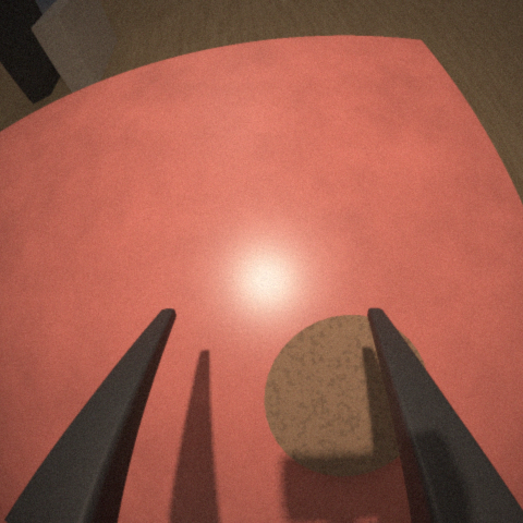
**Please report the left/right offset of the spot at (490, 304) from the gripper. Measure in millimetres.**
right: 137

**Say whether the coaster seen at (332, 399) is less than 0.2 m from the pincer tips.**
Yes

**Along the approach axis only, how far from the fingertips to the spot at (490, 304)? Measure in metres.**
0.037

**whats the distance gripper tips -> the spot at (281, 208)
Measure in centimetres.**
8.6

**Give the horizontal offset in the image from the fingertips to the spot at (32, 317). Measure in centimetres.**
left: 18.2

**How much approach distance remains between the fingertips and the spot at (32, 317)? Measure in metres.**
0.027

